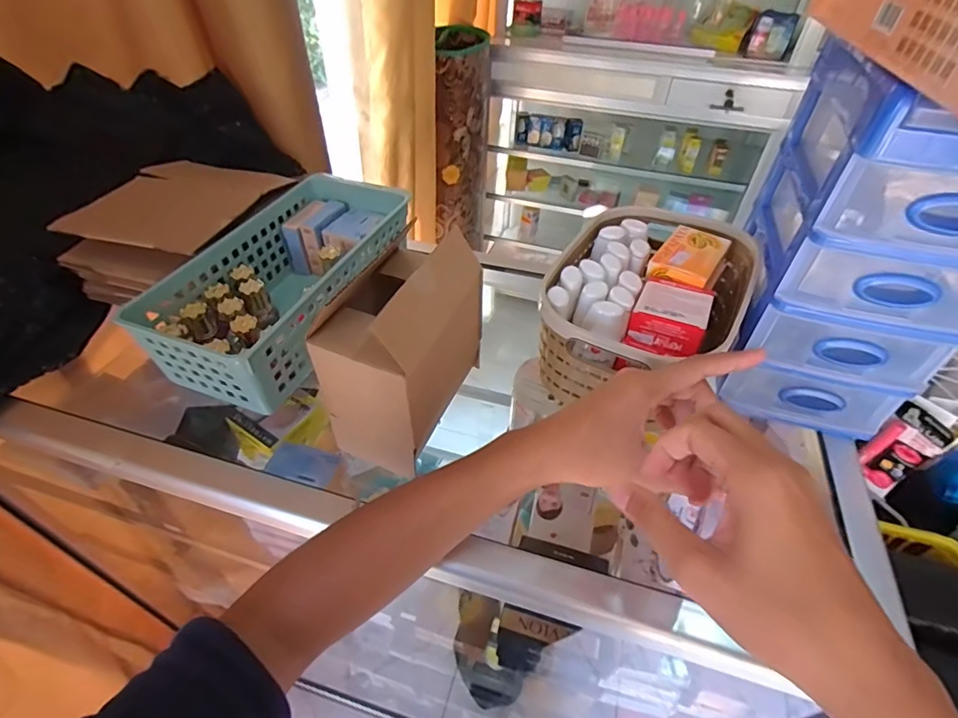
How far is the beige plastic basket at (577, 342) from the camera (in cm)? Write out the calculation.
Edge pixels: (540, 295), (752, 295)
True size ~ 20.0 cm
Size in pixels = 752 - 540 = 212 px
Focal length ~ 480 px
Distance from the camera = focal length * true size / size in pixels = 480 * 20.0 / 212 = 45.3 cm
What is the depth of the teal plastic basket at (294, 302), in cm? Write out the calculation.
Edge pixels: (161, 372), (410, 198)
True size ~ 31.5 cm
Size in pixels = sqrt((410 - 161)**2 + (372 - 198)**2) = 304 px
Distance from the camera = focal length * true size / size in pixels = 480 * 31.5 / 304 = 49.7 cm
